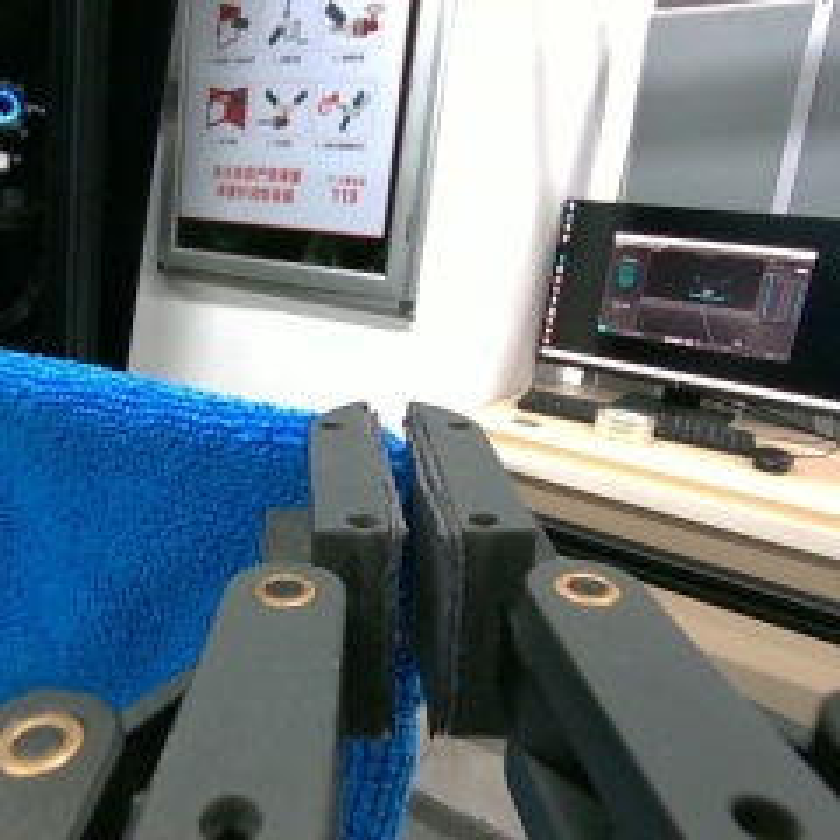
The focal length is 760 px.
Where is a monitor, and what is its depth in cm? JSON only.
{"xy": [712, 302], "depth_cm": 150.2}
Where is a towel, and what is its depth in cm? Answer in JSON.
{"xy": [50, 530], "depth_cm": 16.6}
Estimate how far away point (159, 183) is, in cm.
162.7
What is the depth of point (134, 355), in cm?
179.4
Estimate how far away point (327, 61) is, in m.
1.391
